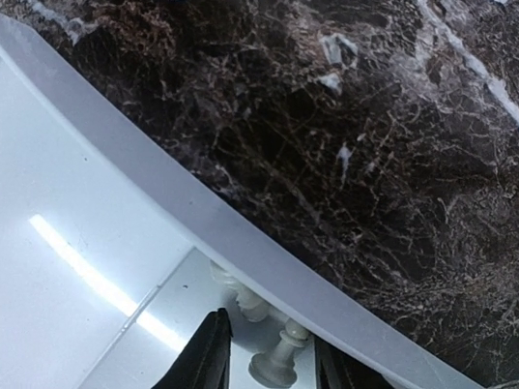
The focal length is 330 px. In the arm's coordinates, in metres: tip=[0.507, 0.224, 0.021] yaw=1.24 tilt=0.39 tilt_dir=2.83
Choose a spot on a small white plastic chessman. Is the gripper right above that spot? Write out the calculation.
Small white plastic chessman: pixel (273, 370)
Where the gripper would land: (272, 325)
Offset right in the image ≈ 0.000 m
Offset up in the image ≈ -0.009 m
Image right, in the arm's axes = (cos(yaw), sin(yaw)) = (cos(1.24), sin(1.24)) = (0.325, 0.946)
Image up, in the arm's axes = (-sin(yaw), cos(yaw)) = (-0.946, 0.325)
Move = offset right × image right + offset up × image up = 0.000 × (0.325, 0.946) + (-0.009) × (-0.946, 0.325) = (0.009, -0.003) m
Goal = tip + move = (0.507, 0.224) + (0.009, -0.003) = (0.516, 0.221) m
Distance to move = √(0.009² + (-0.003)²) = 0.009 m
Lined up (within 0.02 m)? 0.009 < 0.02, so yes
